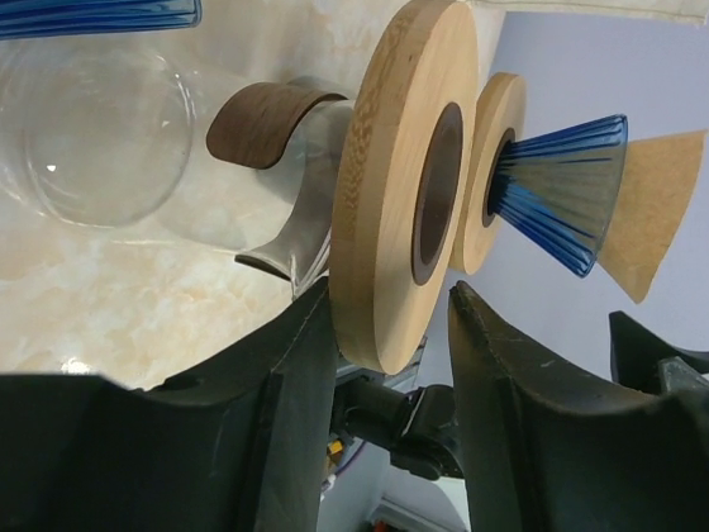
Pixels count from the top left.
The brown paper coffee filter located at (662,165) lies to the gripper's right.
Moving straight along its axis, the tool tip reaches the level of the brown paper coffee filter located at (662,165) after 9.1 cm.
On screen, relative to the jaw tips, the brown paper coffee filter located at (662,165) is higher.
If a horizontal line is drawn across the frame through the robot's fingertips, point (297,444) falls below it.
